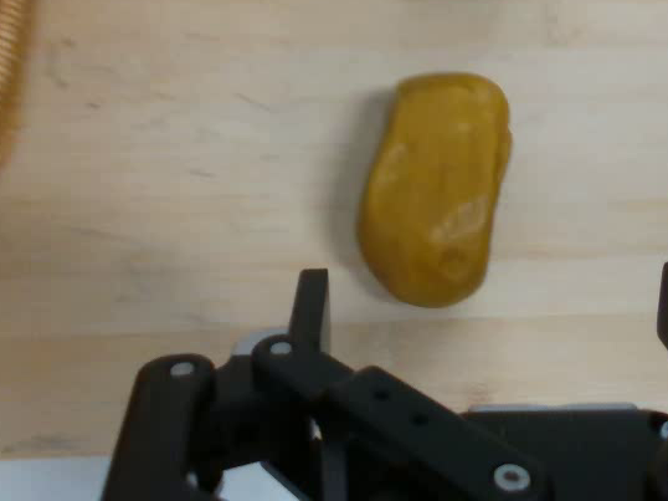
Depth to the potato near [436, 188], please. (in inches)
The potato near [436, 188] sits about 11.1 in away.
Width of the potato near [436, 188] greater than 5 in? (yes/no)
no
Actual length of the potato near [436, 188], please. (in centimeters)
Roughly 9.2 cm.
